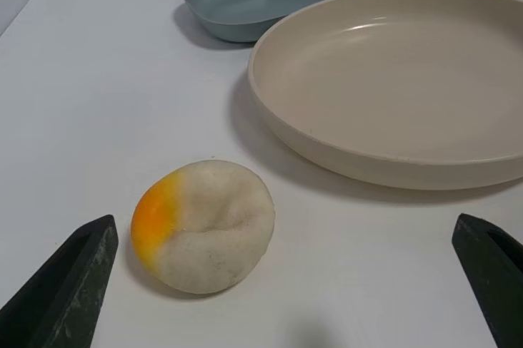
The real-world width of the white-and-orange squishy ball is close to 61 millimeters.
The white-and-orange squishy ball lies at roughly 217 millimeters from the camera.
